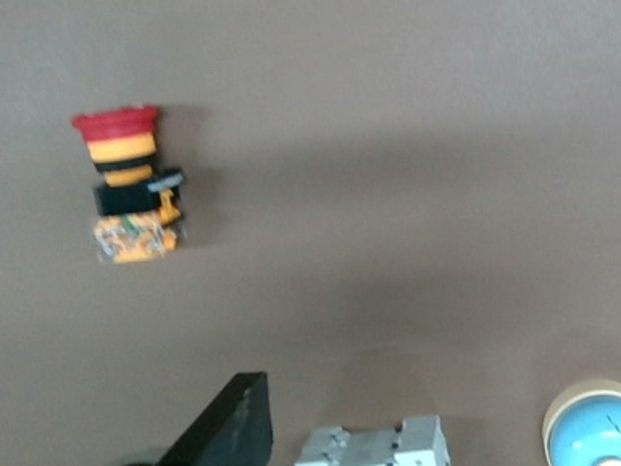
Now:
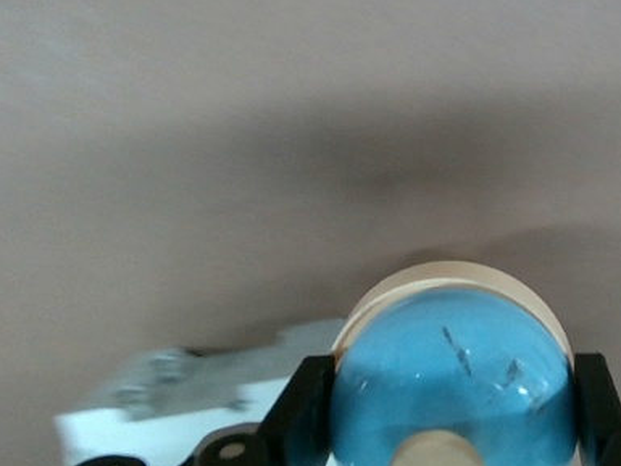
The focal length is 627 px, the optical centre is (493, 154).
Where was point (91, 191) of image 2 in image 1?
[303, 336]
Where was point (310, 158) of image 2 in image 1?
[428, 327]
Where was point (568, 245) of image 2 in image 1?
[564, 382]
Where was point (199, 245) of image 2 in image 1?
[359, 370]
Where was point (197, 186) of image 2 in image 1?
[363, 337]
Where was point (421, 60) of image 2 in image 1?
[494, 280]
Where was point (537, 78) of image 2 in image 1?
[554, 294]
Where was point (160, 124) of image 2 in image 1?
[348, 303]
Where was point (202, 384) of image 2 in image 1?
[362, 450]
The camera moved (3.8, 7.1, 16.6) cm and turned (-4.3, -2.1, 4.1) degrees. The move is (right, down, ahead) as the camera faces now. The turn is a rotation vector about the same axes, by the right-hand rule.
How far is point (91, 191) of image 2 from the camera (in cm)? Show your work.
Match in image 1: (303, 336)
Lens distortion: small
With the camera's turn undone = (303, 336) rotated by (4.3, 2.1, -4.1) degrees = (343, 296)
Shift in x = 343 - 91 = 252 px
Pixels from centre = 343 - 493 = -150 px
Depth = (focal length * move right - pixels from centre * move ahead) / shift = (627 * 3.8 - (-150) * 16.6) / 252 = (2382.6 - (-2490)) / 252 = 4872.6 / 252 = 19.3 cm
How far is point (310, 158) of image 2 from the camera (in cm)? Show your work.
Match in image 1: (428, 327)
Lens distortion: small
With the camera's turn undone = (428, 327) rotated by (4.3, 2.1, -4.1) degrees = (463, 280)
Shift in x = 463 - 310 = 153 px
Pixels from centre = 463 - 493 = -30 px
Depth = (focal length * move right - pixels from centre * move ahead) / shift = (627 * 3.8 - (-30) * 16.6) / 153 = (2382.6 - (-498)) / 153 = 2880.6 / 153 = 18.8 cm
